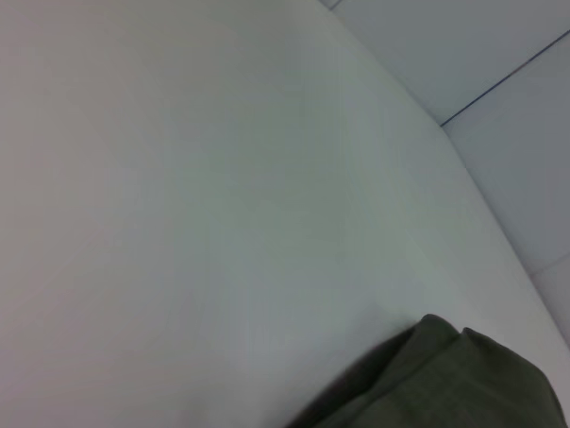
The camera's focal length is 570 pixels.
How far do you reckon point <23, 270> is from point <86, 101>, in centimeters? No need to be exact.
11 cm

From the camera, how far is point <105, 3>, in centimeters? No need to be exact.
34 cm

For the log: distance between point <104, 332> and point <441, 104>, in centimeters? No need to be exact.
108 cm

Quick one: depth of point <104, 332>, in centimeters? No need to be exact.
19 cm

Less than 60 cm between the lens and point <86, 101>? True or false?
true

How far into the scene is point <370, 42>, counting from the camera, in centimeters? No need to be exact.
103 cm

